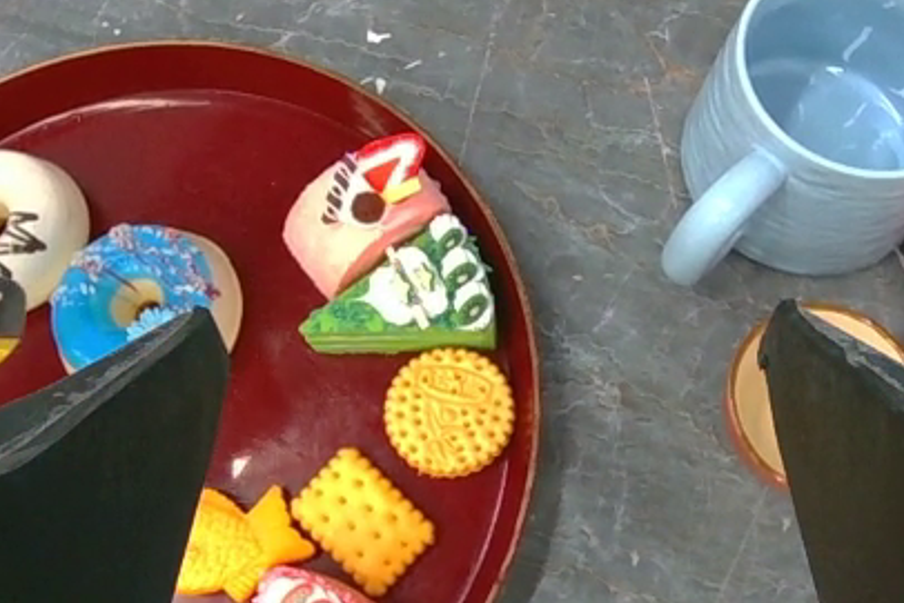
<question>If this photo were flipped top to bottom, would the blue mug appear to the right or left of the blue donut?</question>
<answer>right</answer>
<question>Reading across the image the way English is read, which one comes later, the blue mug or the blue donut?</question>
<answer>the blue mug</answer>
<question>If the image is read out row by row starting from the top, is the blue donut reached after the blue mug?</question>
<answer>yes</answer>
